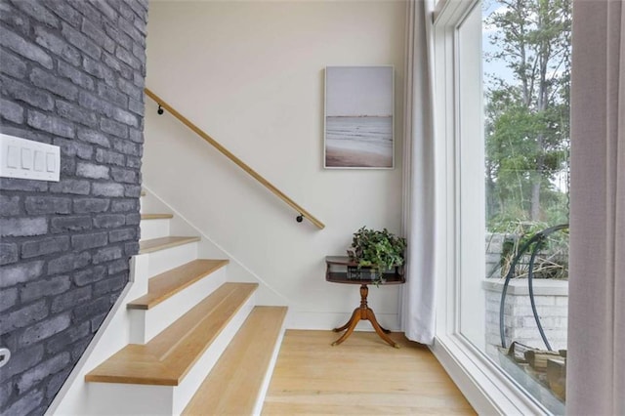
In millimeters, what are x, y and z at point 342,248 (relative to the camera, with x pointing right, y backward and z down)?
(237, -2541, 322)

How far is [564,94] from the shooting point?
119 cm

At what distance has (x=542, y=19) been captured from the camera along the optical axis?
1331 millimetres

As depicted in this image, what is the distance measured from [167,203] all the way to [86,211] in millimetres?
1393

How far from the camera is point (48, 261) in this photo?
107 cm

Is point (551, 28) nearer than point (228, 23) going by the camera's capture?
Yes

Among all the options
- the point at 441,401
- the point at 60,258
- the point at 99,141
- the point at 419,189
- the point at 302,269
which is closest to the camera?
the point at 60,258

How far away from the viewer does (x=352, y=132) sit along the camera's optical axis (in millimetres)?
2516

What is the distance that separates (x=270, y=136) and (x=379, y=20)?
4.14 ft

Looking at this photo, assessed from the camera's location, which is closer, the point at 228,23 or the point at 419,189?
the point at 419,189

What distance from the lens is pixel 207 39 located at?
2.62 metres

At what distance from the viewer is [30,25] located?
3.30 feet

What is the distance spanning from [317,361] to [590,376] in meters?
1.47

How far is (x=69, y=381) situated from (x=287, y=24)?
8.63 ft

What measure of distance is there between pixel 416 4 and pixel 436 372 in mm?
2405

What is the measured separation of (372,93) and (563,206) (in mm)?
1670

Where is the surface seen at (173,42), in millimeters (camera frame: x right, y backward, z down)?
(-1150, -2641, -1367)

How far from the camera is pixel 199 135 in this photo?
101 inches

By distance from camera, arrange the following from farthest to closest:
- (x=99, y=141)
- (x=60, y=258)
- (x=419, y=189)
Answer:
(x=419, y=189) > (x=99, y=141) > (x=60, y=258)

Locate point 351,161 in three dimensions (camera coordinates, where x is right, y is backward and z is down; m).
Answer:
(0.30, -2.51, -0.36)

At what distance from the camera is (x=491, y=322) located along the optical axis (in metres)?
1.70

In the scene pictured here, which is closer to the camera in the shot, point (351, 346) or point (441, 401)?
point (441, 401)

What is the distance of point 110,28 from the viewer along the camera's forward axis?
54.6 inches
